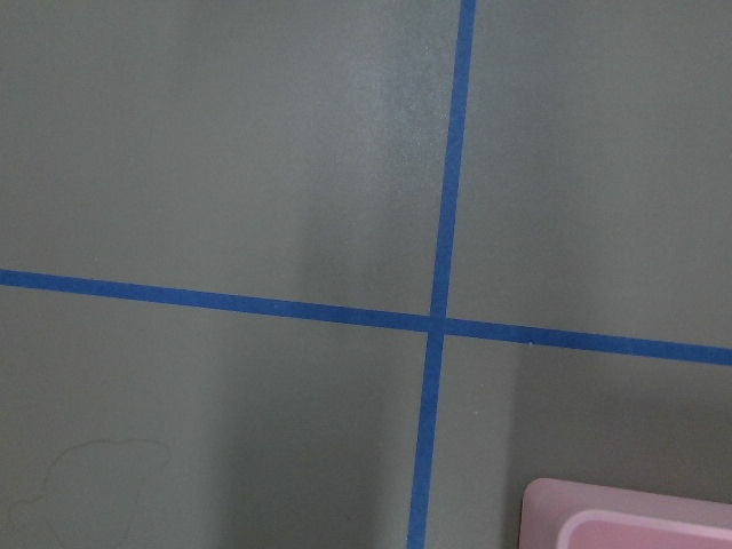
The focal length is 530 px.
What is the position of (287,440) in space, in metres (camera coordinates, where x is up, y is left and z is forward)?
(-0.101, 0.048, 0.319)

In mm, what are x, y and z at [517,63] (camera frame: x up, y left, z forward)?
(136, -98, 344)

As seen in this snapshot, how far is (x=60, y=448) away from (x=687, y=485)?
373 millimetres

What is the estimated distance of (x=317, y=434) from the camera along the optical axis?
318 mm

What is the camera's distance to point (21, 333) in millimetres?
340

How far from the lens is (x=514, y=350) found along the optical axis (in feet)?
1.040

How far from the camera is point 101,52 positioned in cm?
36.7

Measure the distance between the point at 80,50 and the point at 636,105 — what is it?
1.231 feet

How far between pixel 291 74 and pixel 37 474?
30.0 centimetres

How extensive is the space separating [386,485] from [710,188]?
267mm

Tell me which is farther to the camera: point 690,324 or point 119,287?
point 119,287

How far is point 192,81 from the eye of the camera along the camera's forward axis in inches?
14.11

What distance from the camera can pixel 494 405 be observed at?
31.3 centimetres

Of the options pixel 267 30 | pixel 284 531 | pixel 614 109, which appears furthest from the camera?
pixel 267 30

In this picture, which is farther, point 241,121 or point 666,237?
point 241,121

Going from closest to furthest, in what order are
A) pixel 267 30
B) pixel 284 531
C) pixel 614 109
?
pixel 284 531 < pixel 614 109 < pixel 267 30

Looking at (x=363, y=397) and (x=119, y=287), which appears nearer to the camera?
(x=363, y=397)

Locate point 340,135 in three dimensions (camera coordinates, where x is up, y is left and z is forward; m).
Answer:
(0.090, 0.018, 0.345)

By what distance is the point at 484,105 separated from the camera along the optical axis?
1.120 feet

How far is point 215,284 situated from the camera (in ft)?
1.104

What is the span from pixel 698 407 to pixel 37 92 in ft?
1.546

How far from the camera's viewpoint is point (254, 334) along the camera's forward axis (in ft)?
1.082

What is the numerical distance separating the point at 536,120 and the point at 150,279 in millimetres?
268
